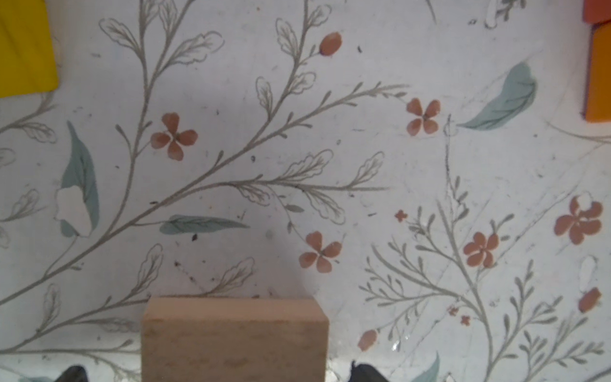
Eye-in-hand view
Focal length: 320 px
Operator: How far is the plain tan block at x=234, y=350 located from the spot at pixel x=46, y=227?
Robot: 7.3 cm
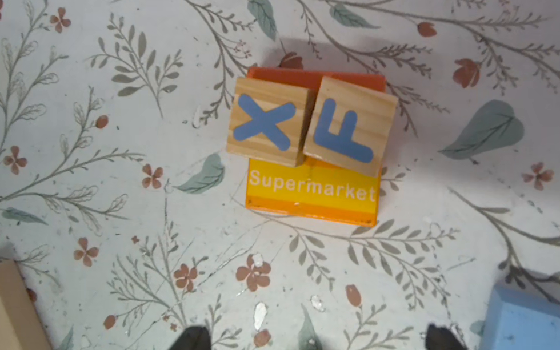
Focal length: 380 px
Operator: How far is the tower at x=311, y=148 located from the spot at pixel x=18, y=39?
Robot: 17.9 cm
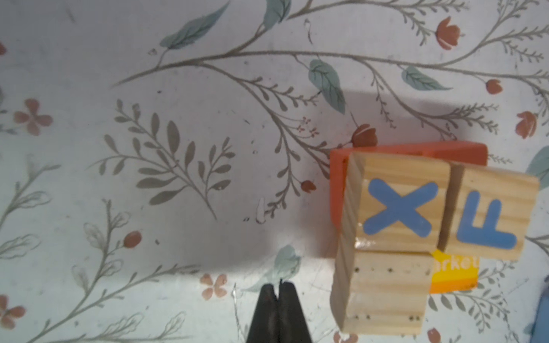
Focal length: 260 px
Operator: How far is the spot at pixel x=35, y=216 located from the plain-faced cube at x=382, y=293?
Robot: 13.3 cm
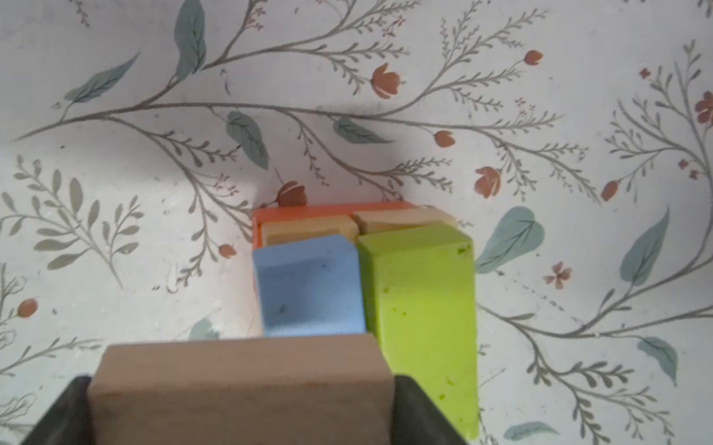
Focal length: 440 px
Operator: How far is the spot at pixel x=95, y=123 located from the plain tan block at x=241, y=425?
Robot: 10.6 cm
